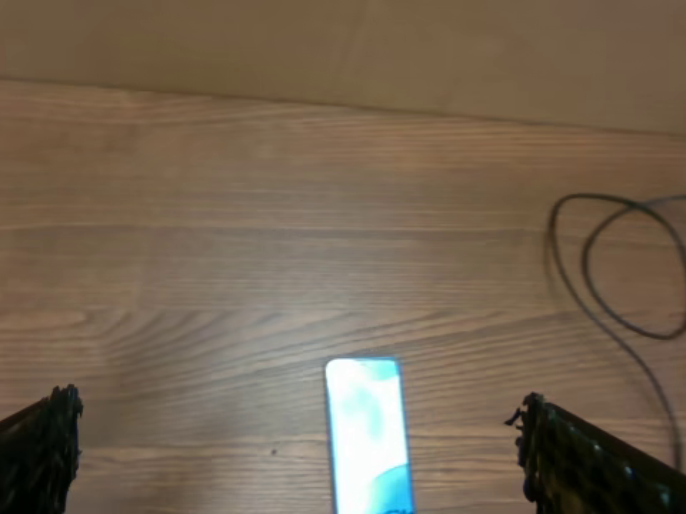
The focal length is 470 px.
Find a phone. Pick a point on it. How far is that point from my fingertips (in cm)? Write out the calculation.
Where the fingertips would meet: pixel (299, 421), depth ≈ 9.5 cm
Phone: pixel (370, 469), depth ≈ 43.8 cm
Forward = object depth − fingertip depth = 43.8 − 9.5 = 34.3 cm
Right of the fingertips ≈ 6.4 cm
Down from the fingertips ≈ 16.6 cm
Total distance = √(forward² + right² + down²) = √(34.3² + 6.4² + 16.6²) = 38.6 cm
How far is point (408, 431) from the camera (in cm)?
46.1
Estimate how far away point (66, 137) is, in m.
0.49
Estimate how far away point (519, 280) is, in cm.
54.1
